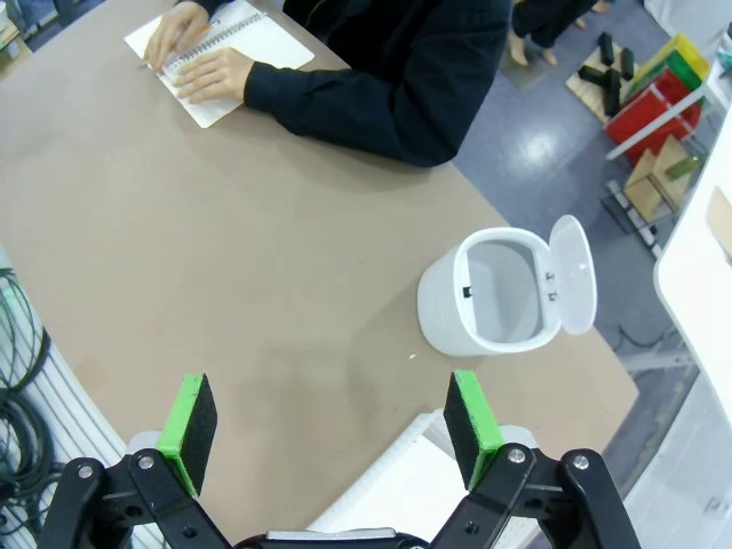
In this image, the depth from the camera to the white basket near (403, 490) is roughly 48.9 centimeters.
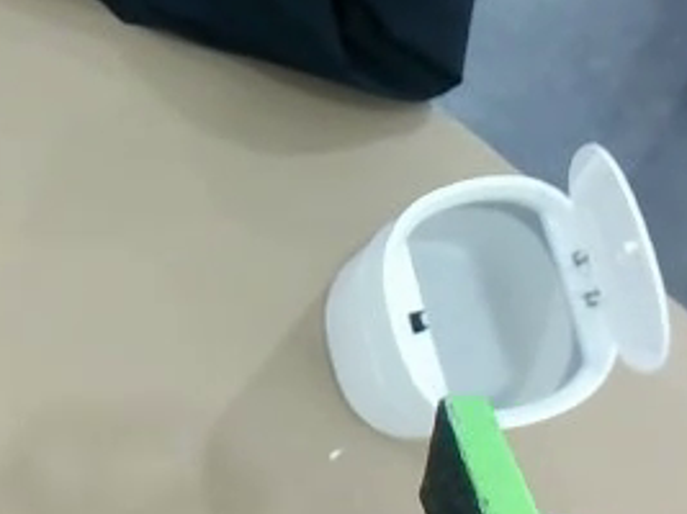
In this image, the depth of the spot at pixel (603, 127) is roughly 177.7 centimeters.
